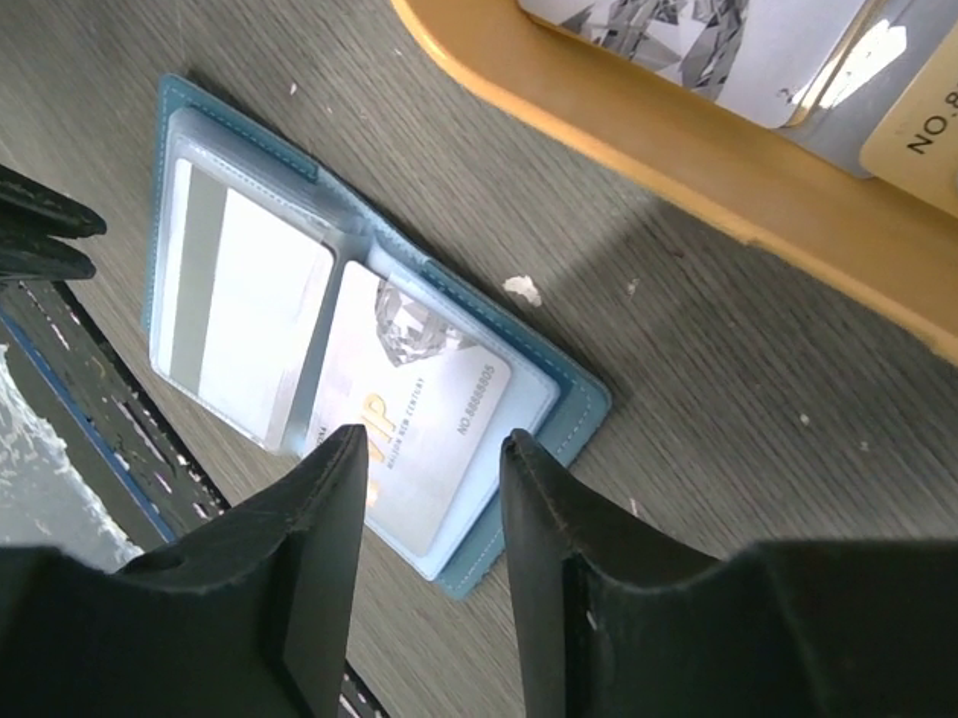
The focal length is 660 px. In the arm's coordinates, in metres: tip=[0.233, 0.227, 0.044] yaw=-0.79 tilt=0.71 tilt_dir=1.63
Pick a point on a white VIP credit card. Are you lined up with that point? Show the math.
White VIP credit card: pixel (411, 378)
Spot straight below the gripper: (481, 398)
Error right in the picture ≈ -0.022 m
Error up in the picture ≈ -0.001 m
Picture right, in the arm's axes = (cos(yaw), sin(yaw)) = (cos(-0.79), sin(-0.79)) = (0.704, -0.710)
Picture up, in the arm's axes = (-sin(yaw), cos(yaw)) = (0.710, 0.704)
Move = error right × picture right + error up × picture up = -0.022 × (0.704, -0.710) + (-0.001) × (0.710, 0.704) = (-0.016, 0.015) m
Target = tip + move = (0.233, 0.227) + (-0.016, 0.015) = (0.217, 0.242) m
Distance to move = √((-0.016)² + 0.015²) = 0.022 m
Lined up (within 0.02 m)? 0.022 ≥ 0.02, so no
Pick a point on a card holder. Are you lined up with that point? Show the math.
Card holder: pixel (296, 191)
Spot straight below the gripper: (481, 398)
Error right in the picture ≈ -0.057 m
Error up in the picture ≈ 0.046 m
Picture right, in the arm's axes = (cos(yaw), sin(yaw)) = (cos(-0.79), sin(-0.79)) = (0.704, -0.710)
Picture up, in the arm's axes = (-sin(yaw), cos(yaw)) = (0.710, 0.704)
Move = error right × picture right + error up × picture up = -0.057 × (0.704, -0.710) + 0.046 × (0.710, 0.704) = (-0.007, 0.073) m
Target = tip + move = (0.233, 0.227) + (-0.007, 0.073) = (0.226, 0.300) m
Distance to move = √((-0.007)² + 0.073²) = 0.073 m
Lined up (within 0.02 m)? 0.073 ≥ 0.02, so no
